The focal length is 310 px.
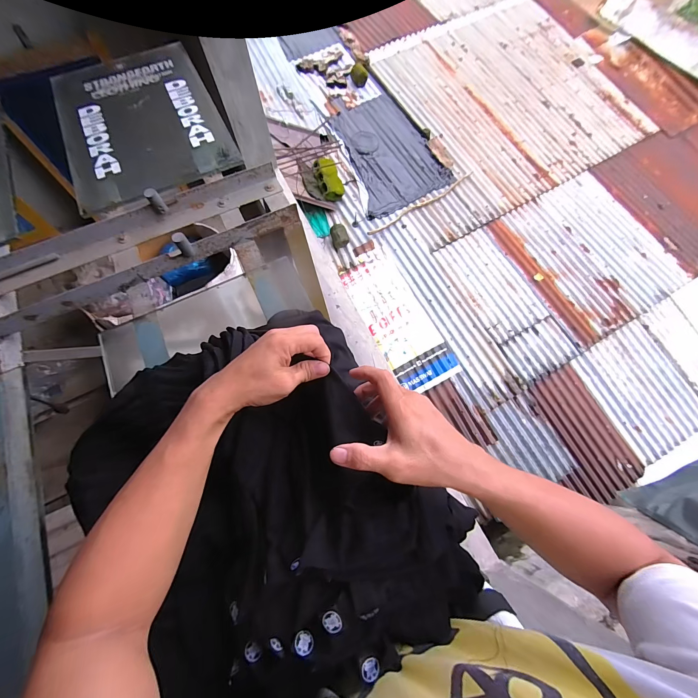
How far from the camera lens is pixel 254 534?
344 millimetres

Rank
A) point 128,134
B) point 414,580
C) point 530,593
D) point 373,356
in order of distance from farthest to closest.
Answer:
1. point 373,356
2. point 128,134
3. point 530,593
4. point 414,580

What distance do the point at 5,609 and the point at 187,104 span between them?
3.931ft

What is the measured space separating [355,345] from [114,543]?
1.079 m

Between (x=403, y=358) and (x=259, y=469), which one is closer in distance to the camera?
(x=259, y=469)

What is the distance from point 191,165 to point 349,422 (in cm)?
84.9

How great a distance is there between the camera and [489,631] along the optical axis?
308mm

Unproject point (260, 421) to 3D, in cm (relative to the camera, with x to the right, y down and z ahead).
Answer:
(-11.2, 9.1, 38.9)

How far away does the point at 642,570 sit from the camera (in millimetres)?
276

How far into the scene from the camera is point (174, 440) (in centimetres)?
29.3

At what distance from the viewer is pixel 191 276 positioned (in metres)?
1.701

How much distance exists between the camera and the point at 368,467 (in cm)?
27.7

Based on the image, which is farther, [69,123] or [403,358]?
[403,358]

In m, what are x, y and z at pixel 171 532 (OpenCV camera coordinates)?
(-0.168, 0.173, 0.290)

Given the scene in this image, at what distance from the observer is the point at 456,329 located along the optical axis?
2795mm

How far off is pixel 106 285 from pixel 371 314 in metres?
2.319

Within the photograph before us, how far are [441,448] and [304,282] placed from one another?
0.655 m

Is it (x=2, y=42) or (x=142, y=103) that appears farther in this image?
(x=2, y=42)

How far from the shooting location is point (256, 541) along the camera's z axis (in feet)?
1.120

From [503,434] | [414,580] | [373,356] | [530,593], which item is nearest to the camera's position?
[414,580]

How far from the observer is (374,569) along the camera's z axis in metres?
0.312

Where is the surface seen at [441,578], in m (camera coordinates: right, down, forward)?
(0.105, 0.258, 0.346)

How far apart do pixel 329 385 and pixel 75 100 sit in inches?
49.64
